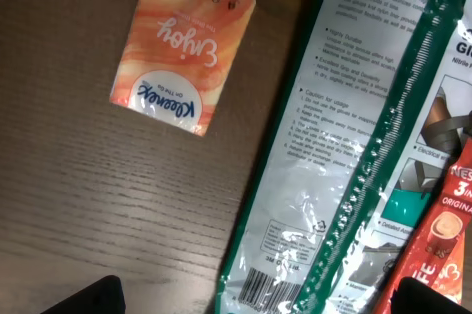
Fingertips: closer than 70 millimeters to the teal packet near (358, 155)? no
